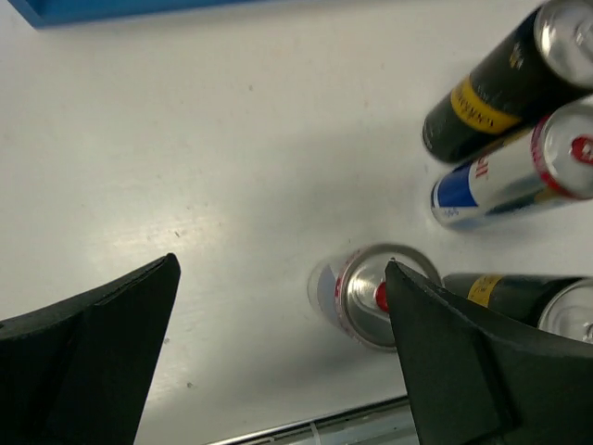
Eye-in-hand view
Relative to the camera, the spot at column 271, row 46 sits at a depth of 32.6 cm.
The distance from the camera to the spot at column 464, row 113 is 25.2 cm.
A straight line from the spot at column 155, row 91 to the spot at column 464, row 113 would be 25.0 cm long.
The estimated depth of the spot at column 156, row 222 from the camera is 29.5 cm.
